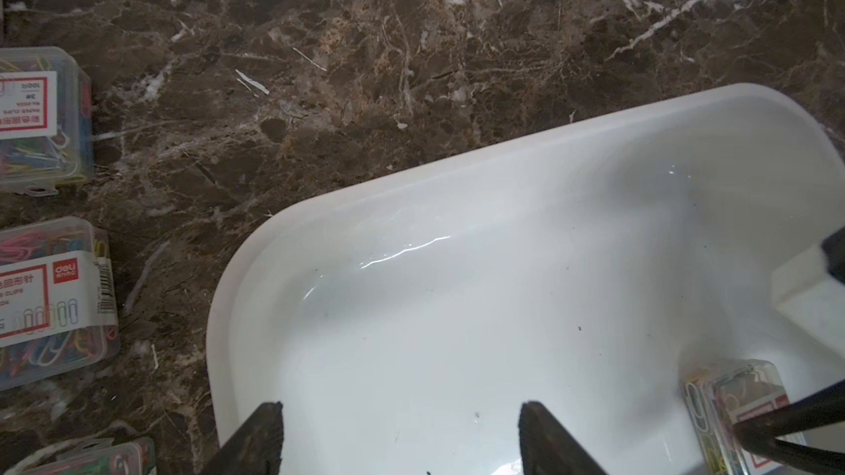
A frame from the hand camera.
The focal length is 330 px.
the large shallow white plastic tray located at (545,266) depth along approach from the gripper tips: 12.7 centimetres
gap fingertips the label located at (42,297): 17.8 centimetres
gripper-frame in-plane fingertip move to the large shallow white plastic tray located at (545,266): right 9.9 centimetres, down 3.1 centimetres
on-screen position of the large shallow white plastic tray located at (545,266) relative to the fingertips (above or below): above
